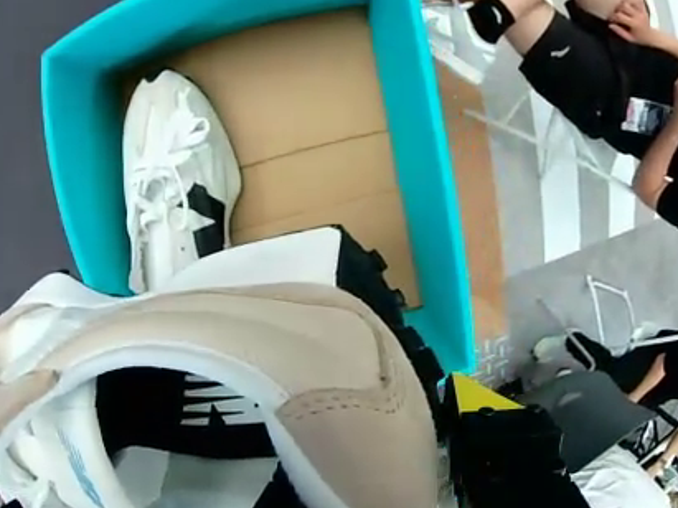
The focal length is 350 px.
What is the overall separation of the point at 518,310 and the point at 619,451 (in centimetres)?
81.0

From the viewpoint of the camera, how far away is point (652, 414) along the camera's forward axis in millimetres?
631

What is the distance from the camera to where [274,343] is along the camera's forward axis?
79 mm

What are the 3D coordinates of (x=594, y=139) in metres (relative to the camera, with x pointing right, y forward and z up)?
(0.608, 0.645, 0.288)

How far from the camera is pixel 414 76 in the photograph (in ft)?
0.74

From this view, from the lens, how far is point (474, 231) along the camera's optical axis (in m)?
1.24

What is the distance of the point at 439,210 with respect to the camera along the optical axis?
25.8 centimetres

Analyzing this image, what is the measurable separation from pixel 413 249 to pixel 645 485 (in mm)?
1030

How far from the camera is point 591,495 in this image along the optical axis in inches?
22.68

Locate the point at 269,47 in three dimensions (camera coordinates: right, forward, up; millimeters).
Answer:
(-83, 308, 207)

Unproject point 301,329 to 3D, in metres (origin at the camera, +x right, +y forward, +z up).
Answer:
(-0.010, 0.085, -0.018)

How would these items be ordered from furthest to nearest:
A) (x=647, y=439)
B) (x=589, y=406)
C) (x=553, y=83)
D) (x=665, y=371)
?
(x=647, y=439) → (x=665, y=371) → (x=589, y=406) → (x=553, y=83)

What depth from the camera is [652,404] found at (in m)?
0.97

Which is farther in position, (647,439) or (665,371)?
(647,439)

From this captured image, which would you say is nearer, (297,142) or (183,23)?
(183,23)

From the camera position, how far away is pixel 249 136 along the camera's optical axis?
0.34m

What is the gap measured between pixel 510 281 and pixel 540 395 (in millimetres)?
544

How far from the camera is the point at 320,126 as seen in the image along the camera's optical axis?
1.111ft

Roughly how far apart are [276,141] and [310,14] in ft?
0.46

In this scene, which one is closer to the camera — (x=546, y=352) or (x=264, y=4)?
(x=264, y=4)

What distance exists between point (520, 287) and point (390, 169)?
1.25m

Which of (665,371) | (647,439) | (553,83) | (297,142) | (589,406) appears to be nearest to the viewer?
(297,142)

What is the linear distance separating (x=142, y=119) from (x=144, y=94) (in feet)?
0.08
